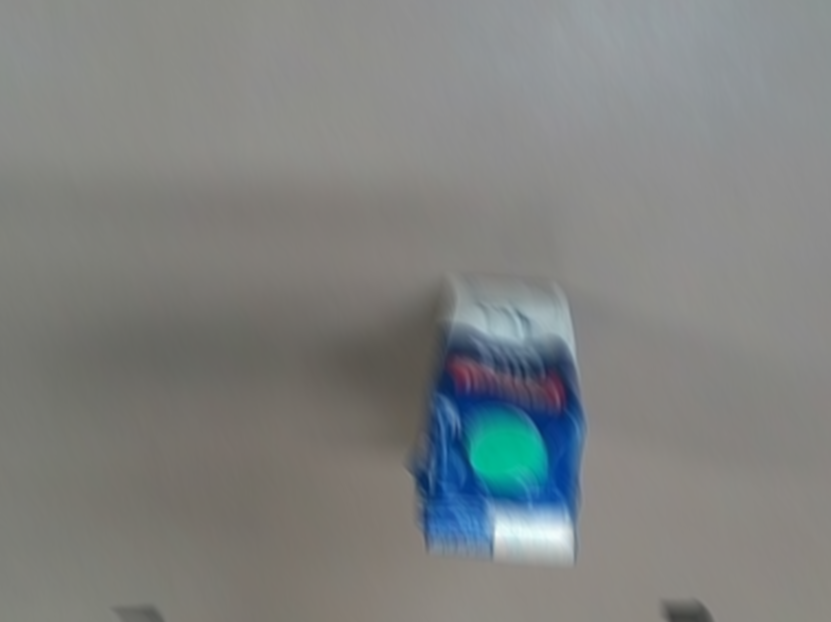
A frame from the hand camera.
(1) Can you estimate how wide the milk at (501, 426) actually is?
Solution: 2.8 inches
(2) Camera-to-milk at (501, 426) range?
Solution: 14.9 inches
